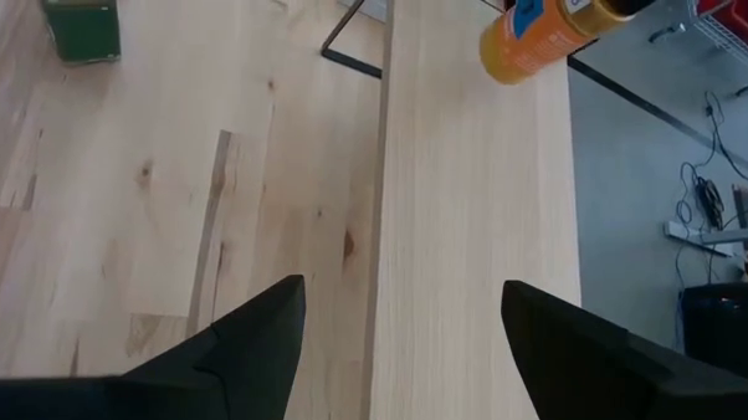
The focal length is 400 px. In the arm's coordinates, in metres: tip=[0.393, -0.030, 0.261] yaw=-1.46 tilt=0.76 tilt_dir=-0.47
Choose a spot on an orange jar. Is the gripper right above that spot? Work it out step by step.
Orange jar: at (553, 30)
Where the gripper would land: (233, 319)
Offset right in the picture ≈ 0.133 m
Offset up in the picture ≈ 0.168 m
Picture right, in the arm's axes = (cos(yaw), sin(yaw)) = (cos(-1.46), sin(-1.46)) = (0.111, -0.994)
Picture up, in the arm's axes = (-sin(yaw), cos(yaw)) = (0.994, 0.111)
Move = offset right × picture right + offset up × picture up = 0.133 × (0.111, -0.994) + 0.168 × (0.994, 0.111) = (0.182, -0.114) m
Target = tip + move = (0.393, -0.030) + (0.182, -0.114) = (0.575, -0.144) m
Length of the move = √(0.182² + (-0.114)²) = 0.215 m
Lined up (within 0.02 m)? 0.215 ≥ 0.02, so no
